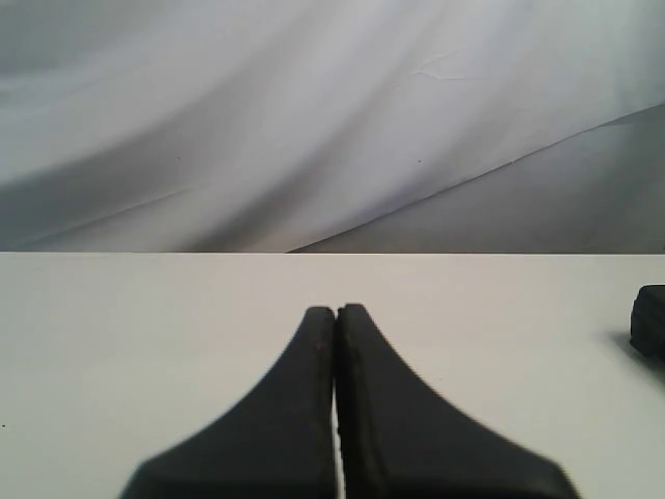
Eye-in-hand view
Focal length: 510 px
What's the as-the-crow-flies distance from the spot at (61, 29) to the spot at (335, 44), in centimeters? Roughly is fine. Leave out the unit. 46
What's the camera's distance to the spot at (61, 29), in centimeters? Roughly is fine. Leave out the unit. 86
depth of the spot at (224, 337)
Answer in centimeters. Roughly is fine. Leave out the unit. 53
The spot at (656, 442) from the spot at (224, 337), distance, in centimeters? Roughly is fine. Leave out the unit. 38
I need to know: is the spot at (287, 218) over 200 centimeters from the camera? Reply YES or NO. NO
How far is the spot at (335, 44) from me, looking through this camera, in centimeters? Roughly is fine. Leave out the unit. 87
